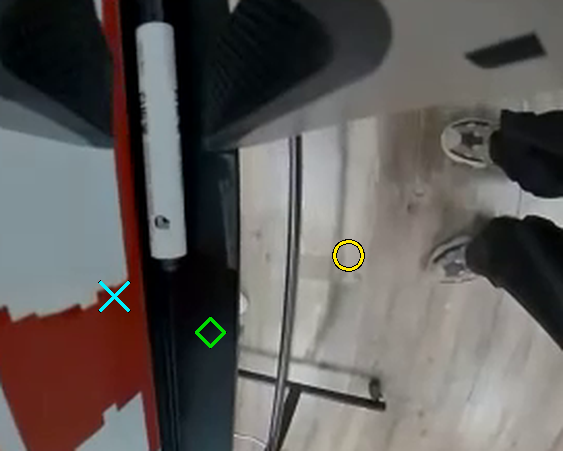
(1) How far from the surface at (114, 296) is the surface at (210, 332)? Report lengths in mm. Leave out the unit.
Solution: 52
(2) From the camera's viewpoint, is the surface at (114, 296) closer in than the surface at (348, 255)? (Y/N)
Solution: Y
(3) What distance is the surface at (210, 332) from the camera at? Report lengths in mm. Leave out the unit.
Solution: 147
